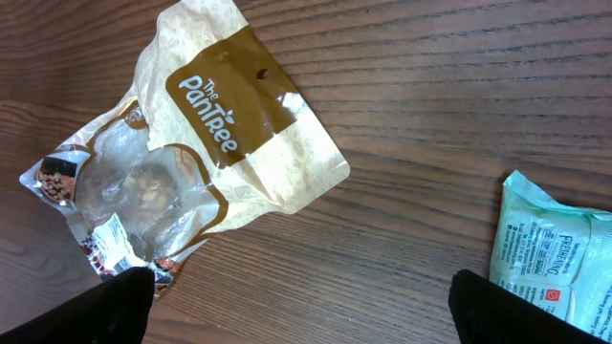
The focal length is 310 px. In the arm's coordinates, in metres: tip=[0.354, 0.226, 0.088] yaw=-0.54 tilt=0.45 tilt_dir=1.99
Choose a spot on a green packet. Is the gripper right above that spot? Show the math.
Green packet: at (551, 257)
Going straight down, the gripper lands at: (364, 204)
Error right in the image ≈ 0.085 m
Error up in the image ≈ -0.007 m
Image right, in the arm's axes = (cos(yaw), sin(yaw)) = (cos(-0.54), sin(-0.54)) = (0.858, -0.514)
Image up, in the arm's axes = (-sin(yaw), cos(yaw)) = (0.514, 0.858)
Move = error right × image right + error up × image up = 0.085 × (0.858, -0.514) + (-0.007) × (0.514, 0.858) = (0.069, -0.050) m
New position = tip + move = (0.354, 0.226) + (0.069, -0.050) = (0.423, 0.176) m
Distance to move = √(0.069² + (-0.050)²) = 0.085 m
Lined up (within 0.02 m)? 0.085 ≥ 0.02, so no
